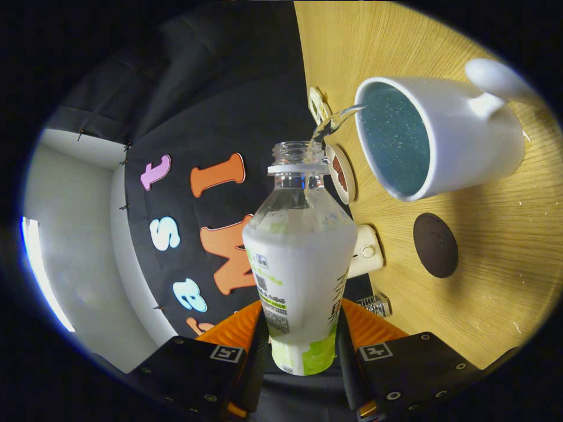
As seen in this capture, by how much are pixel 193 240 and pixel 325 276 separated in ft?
2.971

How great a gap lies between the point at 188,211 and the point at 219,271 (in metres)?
0.360

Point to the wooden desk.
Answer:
[508,246]

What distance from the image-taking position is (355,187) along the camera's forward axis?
0.534m

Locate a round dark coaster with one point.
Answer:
(435, 245)

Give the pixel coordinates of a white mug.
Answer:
[461,135]

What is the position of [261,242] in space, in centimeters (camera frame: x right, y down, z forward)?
(-0.9, 1.6, 8.1)

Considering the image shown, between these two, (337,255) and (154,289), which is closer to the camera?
(337,255)

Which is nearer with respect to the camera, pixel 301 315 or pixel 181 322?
pixel 301 315

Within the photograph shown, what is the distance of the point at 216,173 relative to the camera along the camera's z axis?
84.6 centimetres

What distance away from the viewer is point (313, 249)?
7.6 centimetres

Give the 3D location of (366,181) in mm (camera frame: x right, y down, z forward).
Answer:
(210, -87, 444)

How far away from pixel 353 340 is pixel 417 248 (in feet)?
0.923

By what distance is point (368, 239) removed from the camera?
0.415m

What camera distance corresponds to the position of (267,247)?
0.260ft

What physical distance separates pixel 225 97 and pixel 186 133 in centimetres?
32.0

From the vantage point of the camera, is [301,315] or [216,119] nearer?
[301,315]

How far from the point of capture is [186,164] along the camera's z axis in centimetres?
90.3

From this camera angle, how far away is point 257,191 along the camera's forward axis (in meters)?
0.790

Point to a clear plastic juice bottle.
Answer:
(300, 264)

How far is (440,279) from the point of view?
0.688ft
